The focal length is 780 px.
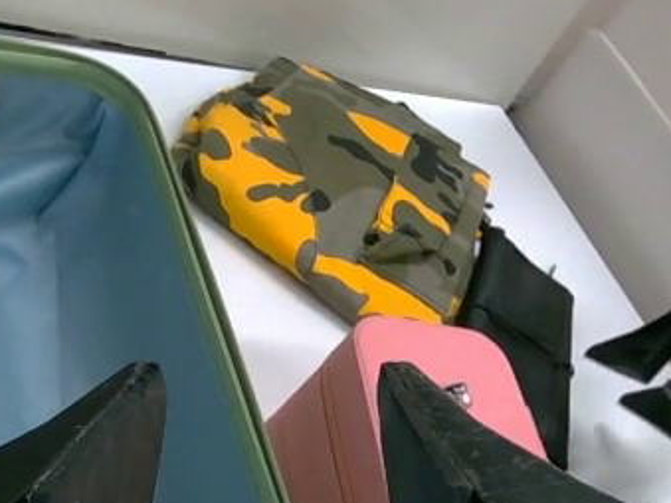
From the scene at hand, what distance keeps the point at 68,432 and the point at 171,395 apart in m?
0.352

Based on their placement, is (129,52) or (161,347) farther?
(129,52)

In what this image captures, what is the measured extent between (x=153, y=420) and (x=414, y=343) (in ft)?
1.107

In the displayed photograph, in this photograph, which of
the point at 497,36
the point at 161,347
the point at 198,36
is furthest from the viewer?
the point at 497,36

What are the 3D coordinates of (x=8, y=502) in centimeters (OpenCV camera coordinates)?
(-3.4, 2.6, 7.7)

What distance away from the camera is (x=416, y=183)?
77.2 cm

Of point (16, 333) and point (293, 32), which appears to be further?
point (293, 32)

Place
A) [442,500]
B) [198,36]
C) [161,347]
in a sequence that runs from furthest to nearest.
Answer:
[198,36] > [161,347] > [442,500]

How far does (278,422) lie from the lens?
498 millimetres

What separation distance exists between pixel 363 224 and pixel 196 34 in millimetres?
262

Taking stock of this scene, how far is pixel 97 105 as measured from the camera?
51.9 cm

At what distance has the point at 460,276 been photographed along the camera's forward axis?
2.358 ft

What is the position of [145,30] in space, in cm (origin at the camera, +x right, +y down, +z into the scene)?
(-18.2, -21.0, 74.2)

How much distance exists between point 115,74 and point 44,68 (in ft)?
0.147

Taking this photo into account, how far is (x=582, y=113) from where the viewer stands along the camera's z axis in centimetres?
102.7

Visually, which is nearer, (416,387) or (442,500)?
(442,500)

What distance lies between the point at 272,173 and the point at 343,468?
0.310 meters

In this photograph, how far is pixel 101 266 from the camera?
1.680 ft

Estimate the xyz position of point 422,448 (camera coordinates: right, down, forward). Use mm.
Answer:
(11, 25, 99)

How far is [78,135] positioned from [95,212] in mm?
55

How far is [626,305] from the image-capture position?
913mm

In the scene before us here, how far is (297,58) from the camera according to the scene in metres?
0.856

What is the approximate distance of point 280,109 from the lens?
750 mm
